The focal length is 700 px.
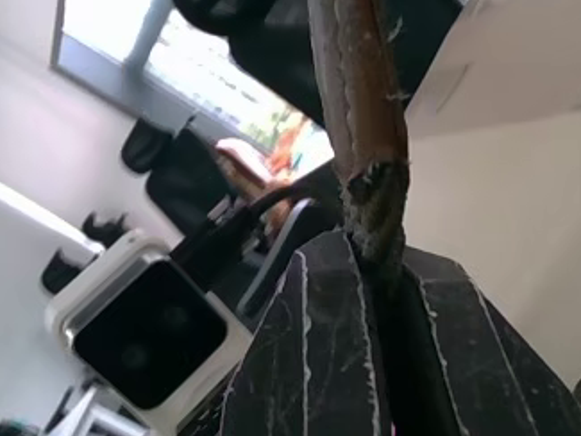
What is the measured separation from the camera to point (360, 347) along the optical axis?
6.7 centimetres

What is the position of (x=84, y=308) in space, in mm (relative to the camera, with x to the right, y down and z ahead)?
(-64, 28, 224)

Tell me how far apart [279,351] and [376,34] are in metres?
0.036

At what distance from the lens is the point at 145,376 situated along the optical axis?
230 millimetres

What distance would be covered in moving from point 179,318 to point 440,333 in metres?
0.172

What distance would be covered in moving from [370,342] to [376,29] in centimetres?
3.4

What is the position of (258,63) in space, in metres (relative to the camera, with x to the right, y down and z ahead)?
(-0.056, -0.274, 1.236)

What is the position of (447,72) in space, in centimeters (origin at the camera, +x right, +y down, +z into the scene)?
(16.3, -15.0, 71.2)

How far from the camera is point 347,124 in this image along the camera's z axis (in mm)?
75

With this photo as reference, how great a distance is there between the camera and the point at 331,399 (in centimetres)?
6.2

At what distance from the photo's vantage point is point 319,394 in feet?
0.206

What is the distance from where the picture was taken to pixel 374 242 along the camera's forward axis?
78 millimetres

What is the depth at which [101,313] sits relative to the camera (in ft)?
0.728

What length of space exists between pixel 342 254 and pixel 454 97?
0.601 metres

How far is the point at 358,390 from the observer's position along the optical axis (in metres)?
0.063

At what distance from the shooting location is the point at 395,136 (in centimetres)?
7.4
